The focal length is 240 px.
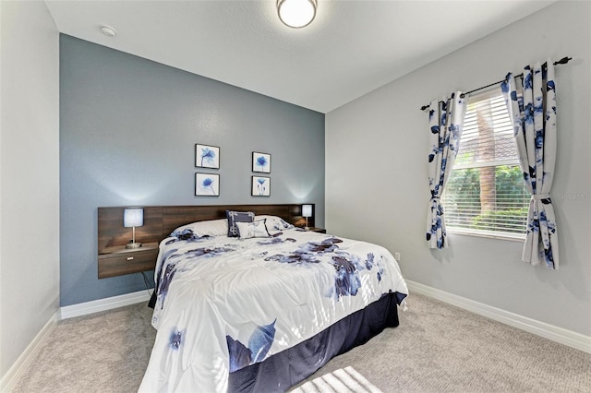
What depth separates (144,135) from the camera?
2.87 m

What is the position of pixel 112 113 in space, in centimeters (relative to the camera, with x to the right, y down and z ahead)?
(-206, -93, 269)

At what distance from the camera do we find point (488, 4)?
2037mm

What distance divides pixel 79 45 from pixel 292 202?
10.7 feet

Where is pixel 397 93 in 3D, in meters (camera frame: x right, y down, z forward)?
(1.40, -1.41, 3.29)

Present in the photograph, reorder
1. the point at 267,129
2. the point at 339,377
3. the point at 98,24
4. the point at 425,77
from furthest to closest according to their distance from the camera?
the point at 267,129 → the point at 425,77 → the point at 98,24 → the point at 339,377

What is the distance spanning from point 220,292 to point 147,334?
1388 millimetres

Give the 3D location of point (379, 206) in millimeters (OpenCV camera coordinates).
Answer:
(1248, 143, 3539)

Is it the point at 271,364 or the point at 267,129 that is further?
the point at 267,129

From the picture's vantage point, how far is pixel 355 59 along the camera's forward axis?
9.29 feet

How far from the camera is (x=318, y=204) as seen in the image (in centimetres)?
456

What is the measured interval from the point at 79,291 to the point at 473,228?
4222 mm

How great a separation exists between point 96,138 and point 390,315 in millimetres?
3493

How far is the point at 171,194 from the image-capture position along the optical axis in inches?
120

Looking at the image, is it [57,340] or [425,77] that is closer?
[57,340]

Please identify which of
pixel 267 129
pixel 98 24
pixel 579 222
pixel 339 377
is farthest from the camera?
pixel 267 129

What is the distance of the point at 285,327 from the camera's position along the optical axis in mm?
1479

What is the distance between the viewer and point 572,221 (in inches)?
76.7

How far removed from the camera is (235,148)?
3.55 meters

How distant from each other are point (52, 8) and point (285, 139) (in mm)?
2906

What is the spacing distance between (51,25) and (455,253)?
465 centimetres

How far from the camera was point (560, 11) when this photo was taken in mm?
2004

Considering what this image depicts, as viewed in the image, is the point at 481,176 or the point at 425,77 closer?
the point at 481,176
